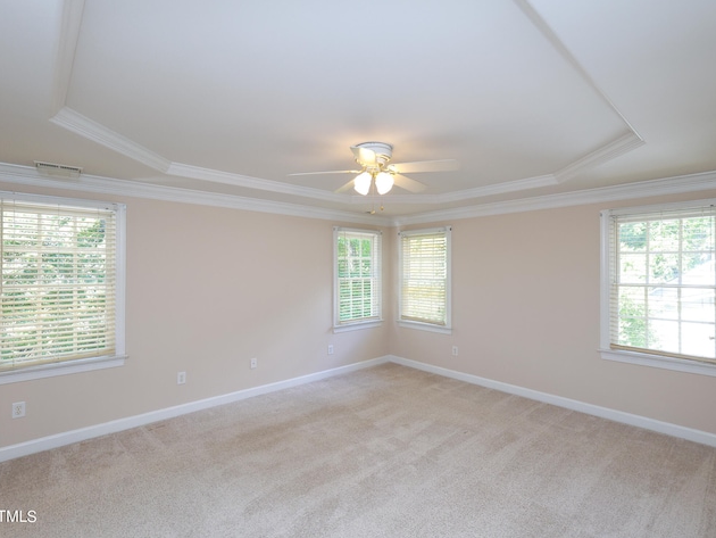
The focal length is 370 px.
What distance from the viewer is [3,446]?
3.00 metres

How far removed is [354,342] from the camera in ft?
18.4

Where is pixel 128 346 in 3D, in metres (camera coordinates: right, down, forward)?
(-2.23, 0.75, 3.60)

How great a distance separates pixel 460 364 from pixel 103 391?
13.7ft

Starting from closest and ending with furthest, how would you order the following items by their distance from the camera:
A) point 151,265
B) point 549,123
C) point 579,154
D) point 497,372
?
1. point 549,123
2. point 579,154
3. point 151,265
4. point 497,372

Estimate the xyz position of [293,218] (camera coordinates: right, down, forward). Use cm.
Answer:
(-85, -66, 486)

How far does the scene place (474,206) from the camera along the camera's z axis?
4894 millimetres

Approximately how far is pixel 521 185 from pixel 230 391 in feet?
13.0

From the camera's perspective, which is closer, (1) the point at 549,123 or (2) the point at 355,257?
(1) the point at 549,123

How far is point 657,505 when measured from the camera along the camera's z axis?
2.44 m

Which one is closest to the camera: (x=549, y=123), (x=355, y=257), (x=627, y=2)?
(x=627, y=2)

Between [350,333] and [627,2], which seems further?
[350,333]

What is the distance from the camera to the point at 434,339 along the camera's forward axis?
5.47m

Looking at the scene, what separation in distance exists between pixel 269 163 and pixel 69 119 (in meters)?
1.41

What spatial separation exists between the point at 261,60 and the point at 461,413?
3713 millimetres

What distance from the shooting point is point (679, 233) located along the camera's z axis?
11.3 ft

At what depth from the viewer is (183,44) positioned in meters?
1.58

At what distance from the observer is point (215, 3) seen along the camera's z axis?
1.34 metres

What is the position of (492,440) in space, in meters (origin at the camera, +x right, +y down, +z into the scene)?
(1.22, 1.55, 3.35)

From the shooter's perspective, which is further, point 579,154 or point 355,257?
point 355,257

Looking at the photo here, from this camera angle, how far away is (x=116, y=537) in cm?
216

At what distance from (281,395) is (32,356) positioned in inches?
95.5

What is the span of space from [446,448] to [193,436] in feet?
7.53
